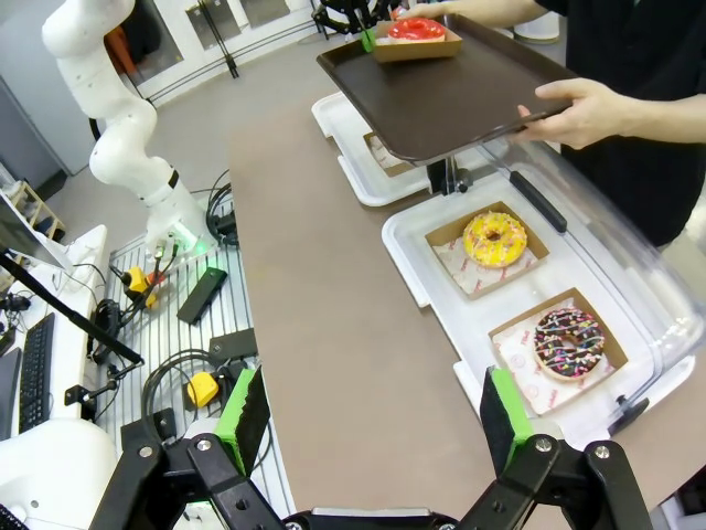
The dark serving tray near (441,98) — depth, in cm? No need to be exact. 49 cm.
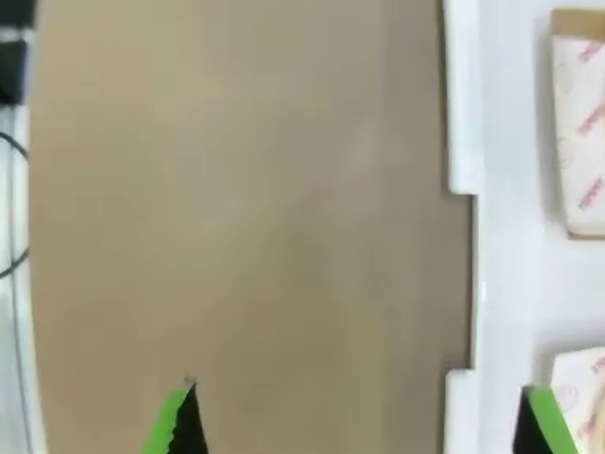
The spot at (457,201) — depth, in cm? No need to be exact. 32 cm.
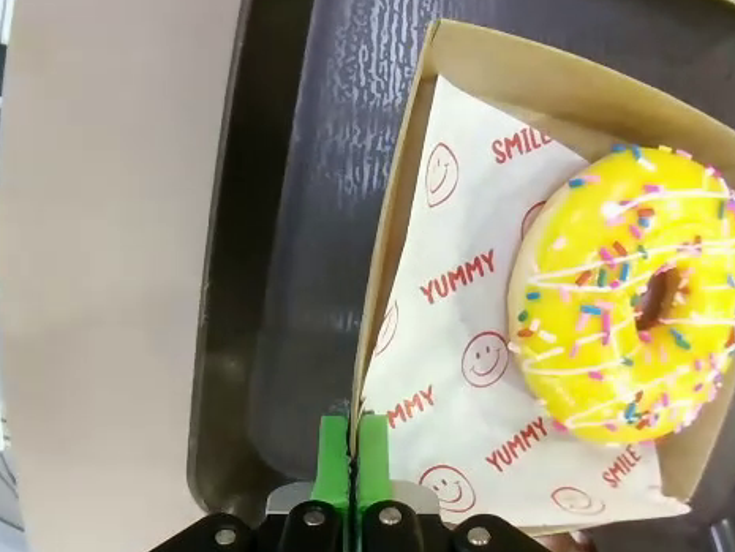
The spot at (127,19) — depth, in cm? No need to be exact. 39 cm.
